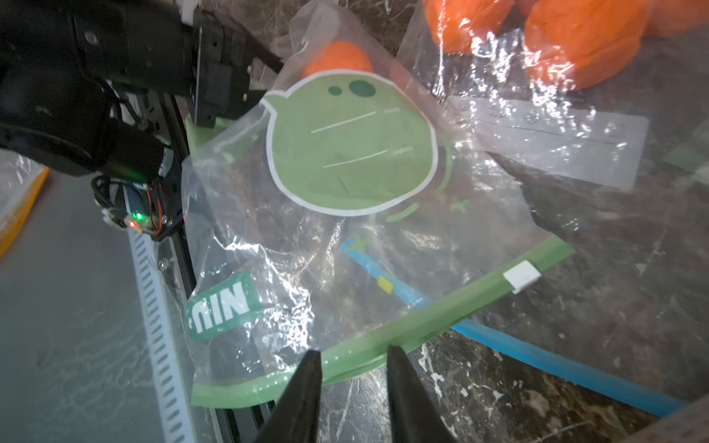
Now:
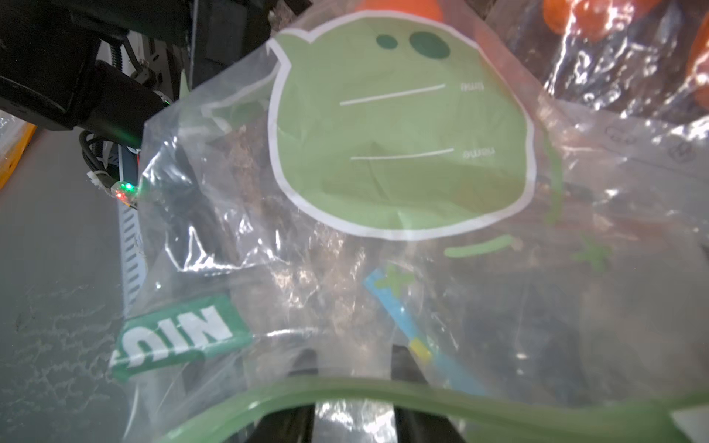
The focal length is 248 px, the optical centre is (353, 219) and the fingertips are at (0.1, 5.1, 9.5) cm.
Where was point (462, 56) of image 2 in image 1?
[384, 92]
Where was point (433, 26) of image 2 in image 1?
[363, 75]
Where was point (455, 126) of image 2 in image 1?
[385, 135]
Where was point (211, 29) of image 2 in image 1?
[208, 82]
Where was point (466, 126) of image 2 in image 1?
[392, 135]
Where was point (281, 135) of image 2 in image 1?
[276, 157]
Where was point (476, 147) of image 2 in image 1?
[401, 147]
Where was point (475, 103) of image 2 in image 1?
[396, 119]
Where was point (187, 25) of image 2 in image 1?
[192, 80]
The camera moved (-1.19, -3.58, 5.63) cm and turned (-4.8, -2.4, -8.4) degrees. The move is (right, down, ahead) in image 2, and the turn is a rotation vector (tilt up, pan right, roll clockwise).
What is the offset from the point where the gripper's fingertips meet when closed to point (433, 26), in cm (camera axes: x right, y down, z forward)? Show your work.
In image 1: (363, 75)
Lens distortion: small, but non-square pixels can throw off triangulation
Depth by eye: about 13.0 cm
Right of the camera: about 4.2 cm
Down from the camera: about -9.5 cm
From the fingertips = (right, down, depth) - fingertips = (4.2, -9.5, 13.0) - (0.1, 5.1, 9.5) = (4.1, -14.6, 3.5) cm
Would the fingertips close on that exact spot? no
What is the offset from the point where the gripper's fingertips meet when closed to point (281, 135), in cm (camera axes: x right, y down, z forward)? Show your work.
In image 1: (276, 157)
Lens distortion: small, but non-square pixels can throw off triangulation
Depth by eye: about 11.8 cm
Right of the camera: about -3.4 cm
Down from the camera: about -3.8 cm
From the fingertips = (right, down, depth) - fingertips = (-3.4, -3.8, 11.8) - (0.1, 5.1, 9.5) = (-3.5, -8.9, 2.3) cm
Would the fingertips close on that exact spot? no
